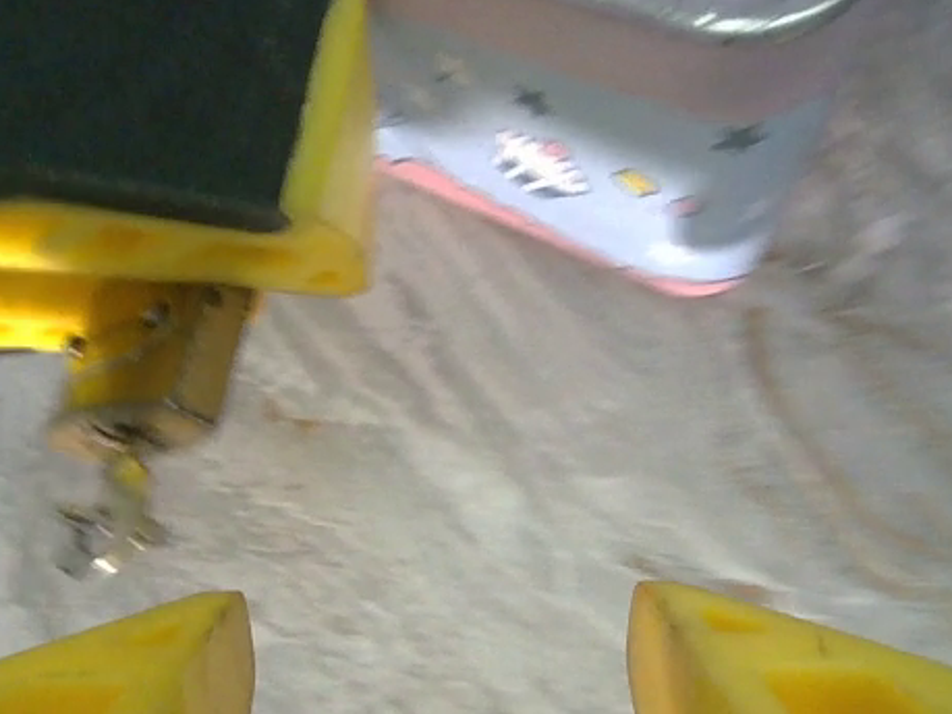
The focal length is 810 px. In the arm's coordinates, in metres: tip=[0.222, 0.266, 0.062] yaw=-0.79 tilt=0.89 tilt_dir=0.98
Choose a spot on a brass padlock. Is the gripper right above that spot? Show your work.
Brass padlock: at (158, 353)
Where the gripper would land: (511, 642)
Error right in the picture ≈ -0.029 m
Error up in the picture ≈ 0.030 m
Picture right, in the arm's axes = (cos(yaw), sin(yaw)) = (cos(-0.79), sin(-0.79)) = (0.704, -0.710)
Picture up, in the arm's axes = (-sin(yaw), cos(yaw)) = (0.710, 0.704)
Move = error right · picture right + error up · picture up = -0.029 · (0.704, -0.710) + 0.030 · (0.710, 0.704) = (0.001, 0.042) m
New position = tip + move = (0.222, 0.266) + (0.001, 0.042) = (0.223, 0.308) m
Distance to move = √(0.001² + 0.042²) = 0.042 m
Lined up (within 0.02 m)? 0.042 ≥ 0.02, so no
